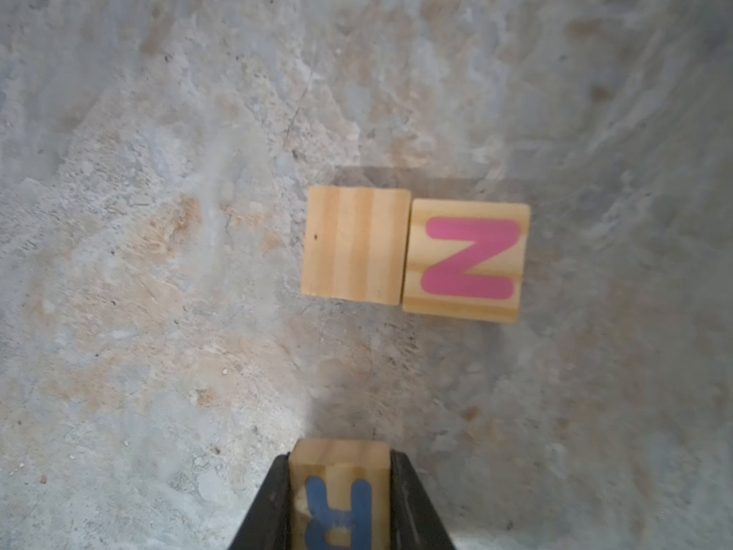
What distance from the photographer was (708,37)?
3.71 inches

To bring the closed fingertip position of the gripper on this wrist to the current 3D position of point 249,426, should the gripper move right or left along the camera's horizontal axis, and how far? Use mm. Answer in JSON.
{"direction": "left", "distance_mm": 34}

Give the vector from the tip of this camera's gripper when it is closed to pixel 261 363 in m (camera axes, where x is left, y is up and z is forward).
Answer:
(0.029, 0.027, 0.016)

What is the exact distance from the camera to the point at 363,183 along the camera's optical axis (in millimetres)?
103

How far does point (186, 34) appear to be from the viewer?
11.0 cm

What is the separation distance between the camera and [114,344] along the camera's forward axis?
0.11m

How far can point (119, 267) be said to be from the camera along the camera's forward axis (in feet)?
0.37

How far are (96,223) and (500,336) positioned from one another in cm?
15.3

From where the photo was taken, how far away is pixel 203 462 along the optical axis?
0.356 ft

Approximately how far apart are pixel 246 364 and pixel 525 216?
98mm

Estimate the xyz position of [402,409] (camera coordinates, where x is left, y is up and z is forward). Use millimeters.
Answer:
(-11, -42, 101)

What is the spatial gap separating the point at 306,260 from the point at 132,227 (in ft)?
0.25

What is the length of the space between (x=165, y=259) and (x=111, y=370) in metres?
0.05

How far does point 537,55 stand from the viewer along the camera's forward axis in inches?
3.87

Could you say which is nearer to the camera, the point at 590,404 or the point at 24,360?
the point at 590,404

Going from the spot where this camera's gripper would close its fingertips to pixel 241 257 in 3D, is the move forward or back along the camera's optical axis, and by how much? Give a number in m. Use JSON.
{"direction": "forward", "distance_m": 0.017}

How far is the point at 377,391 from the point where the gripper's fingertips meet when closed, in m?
0.03

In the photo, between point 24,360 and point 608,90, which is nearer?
point 608,90

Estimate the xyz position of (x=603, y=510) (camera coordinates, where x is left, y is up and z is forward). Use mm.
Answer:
(-71, -67, 95)

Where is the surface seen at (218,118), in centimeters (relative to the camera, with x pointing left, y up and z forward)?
(5.3, 5.2, 10.9)

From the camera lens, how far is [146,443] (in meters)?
0.11

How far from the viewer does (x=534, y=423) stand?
9.7cm

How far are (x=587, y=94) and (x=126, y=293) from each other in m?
0.17

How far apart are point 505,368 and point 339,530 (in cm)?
6.4

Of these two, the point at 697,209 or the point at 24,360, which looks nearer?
the point at 697,209
